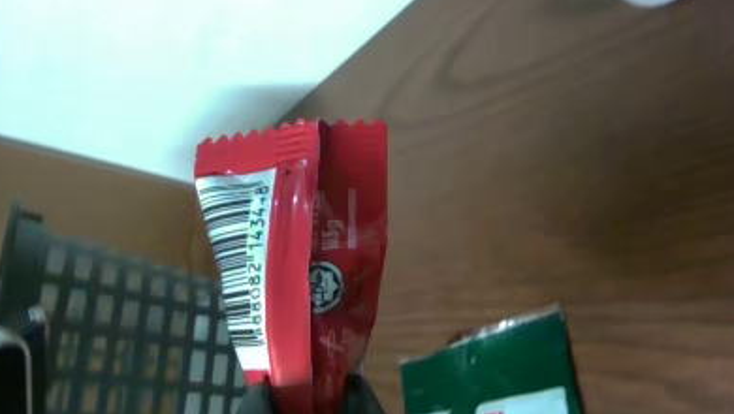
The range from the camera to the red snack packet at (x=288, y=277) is 3.5in.
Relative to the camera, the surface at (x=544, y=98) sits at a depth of 15.6in.
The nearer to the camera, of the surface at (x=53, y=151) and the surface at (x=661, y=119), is the surface at (x=661, y=119).
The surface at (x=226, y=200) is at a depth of 3.9in.
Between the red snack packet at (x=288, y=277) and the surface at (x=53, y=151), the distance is 37.3in.
